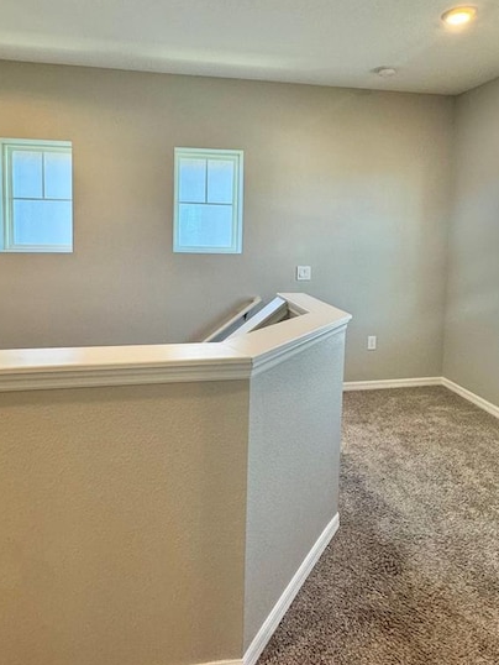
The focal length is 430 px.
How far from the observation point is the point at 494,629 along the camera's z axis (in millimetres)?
1742

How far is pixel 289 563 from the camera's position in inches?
69.4

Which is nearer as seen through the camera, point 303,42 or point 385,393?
point 303,42

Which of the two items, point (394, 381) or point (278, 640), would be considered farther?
point (394, 381)

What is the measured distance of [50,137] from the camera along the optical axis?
117 inches

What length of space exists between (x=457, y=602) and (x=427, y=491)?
2.37ft

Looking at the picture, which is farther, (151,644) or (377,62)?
(377,62)

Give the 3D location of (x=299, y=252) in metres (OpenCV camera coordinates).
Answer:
(0.43, -0.71, 3.59)

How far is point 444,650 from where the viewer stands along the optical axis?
1654mm

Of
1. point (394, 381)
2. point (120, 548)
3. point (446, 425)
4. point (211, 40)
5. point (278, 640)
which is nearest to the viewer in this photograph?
point (120, 548)

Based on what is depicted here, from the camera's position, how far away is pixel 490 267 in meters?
3.38

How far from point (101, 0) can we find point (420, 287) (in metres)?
3.29

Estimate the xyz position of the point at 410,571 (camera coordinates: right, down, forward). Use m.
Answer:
(0.66, 0.95, 1.99)

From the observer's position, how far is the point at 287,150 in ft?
11.0

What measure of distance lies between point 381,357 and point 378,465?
4.46ft

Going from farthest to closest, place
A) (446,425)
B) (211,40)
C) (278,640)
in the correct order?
(446,425) → (211,40) → (278,640)

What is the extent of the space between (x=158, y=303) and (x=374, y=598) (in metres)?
2.37

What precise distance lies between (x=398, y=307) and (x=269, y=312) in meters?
1.95

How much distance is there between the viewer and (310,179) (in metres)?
3.45

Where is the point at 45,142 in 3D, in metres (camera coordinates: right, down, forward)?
(-1.57, -1.46, 3.00)

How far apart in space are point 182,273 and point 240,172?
0.97m

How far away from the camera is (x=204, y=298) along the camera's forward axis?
3.51 metres

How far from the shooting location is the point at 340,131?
3.40 metres
